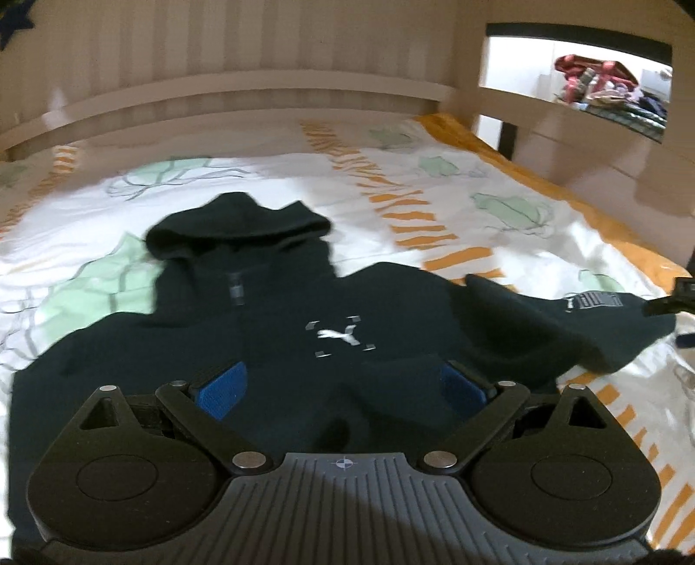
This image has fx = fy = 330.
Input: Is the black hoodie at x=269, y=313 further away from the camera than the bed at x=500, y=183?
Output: No
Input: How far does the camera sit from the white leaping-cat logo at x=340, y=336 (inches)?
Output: Its depth is about 10.5 in.
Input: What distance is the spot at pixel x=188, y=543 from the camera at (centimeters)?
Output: 3.6 cm.
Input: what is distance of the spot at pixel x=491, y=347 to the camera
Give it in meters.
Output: It's roughly 0.254 m from the lens.
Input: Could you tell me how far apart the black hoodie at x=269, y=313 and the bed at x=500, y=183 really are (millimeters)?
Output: ~608 mm
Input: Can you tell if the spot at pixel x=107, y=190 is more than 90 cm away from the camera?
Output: No
